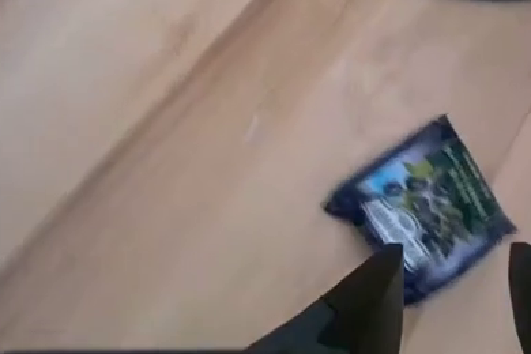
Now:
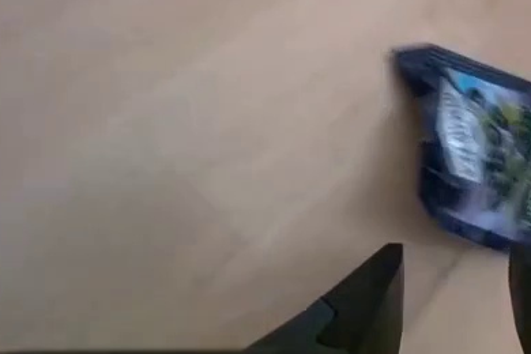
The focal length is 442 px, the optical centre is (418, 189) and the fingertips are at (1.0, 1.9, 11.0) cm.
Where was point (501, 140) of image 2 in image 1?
[427, 202]
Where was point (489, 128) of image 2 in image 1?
[412, 203]
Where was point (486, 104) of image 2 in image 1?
[401, 186]
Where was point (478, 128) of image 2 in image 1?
[405, 215]
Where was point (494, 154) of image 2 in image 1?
[427, 221]
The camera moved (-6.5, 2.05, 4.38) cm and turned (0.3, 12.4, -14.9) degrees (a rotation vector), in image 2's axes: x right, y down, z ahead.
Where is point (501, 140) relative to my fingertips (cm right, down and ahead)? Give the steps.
Same point in image 1: (427, 202)
Lens distortion: small
Without the rotation = (427, 202) rotated by (-0.3, -12.4, 14.9) degrees = (327, 194)
Shift in x = 327 − 501 = -174 px
Pixels from centre = 327 − 418 = -91 px
Depth = (focal length × move right − pixels from centre × move ahead) ÷ shift = (442 × (-6.5) − (-91) × 4.38) ÷ (-174) = (-2873 − (-398.58)) ÷ (-174) = -2474.42 ÷ (-174) = 14.2 cm
Right of the camera = (x − centre x) × depth ÷ focal length = (501 − 418) × 14.2 ÷ 442 = 2.7 cm
Down from the camera = (y − centre y) × depth ÷ focal length = (140 − 189) × 14.2 ÷ 442 = -1.6 cm
Offset = (right, down, depth) − fingertips = (2.7, -1.6, 14.2) − (1.0, 1.9, 11.0) = (1.7, -3.5, 3.2) cm
Is that point where the fingertips would close? no
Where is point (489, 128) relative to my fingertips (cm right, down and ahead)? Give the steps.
Same point in image 1: (412, 203)
Lens distortion: small
Without the rotation = (412, 203) rotated by (-0.3, -12.4, 14.9) degrees = (312, 191)
Shift in x = 312 − 489 = -177 px
Pixels from centre = 312 − 418 = -106 px
Depth = (focal length × move right − pixels from centre × move ahead) ÷ shift = (442 × (-6.5) − (-106) × 4.38) ÷ (-177) = (-2873 − (-464.28)) ÷ (-177) = -2408.72 ÷ (-177) = 13.6 cm
Right of the camera = (x − centre x) × depth ÷ focal length = (489 − 418) × 13.6 ÷ 442 = 2.2 cm
Down from the camera = (y − centre y) × depth ÷ focal length = (128 − 189) × 13.6 ÷ 442 = -1.9 cm
Offset = (right, down, depth) − fingertips = (2.2, -1.9, 13.6) − (1.0, 1.9, 11.0) = (1.2, -3.8, 2.6) cm
Is that point where the fingertips would close? no
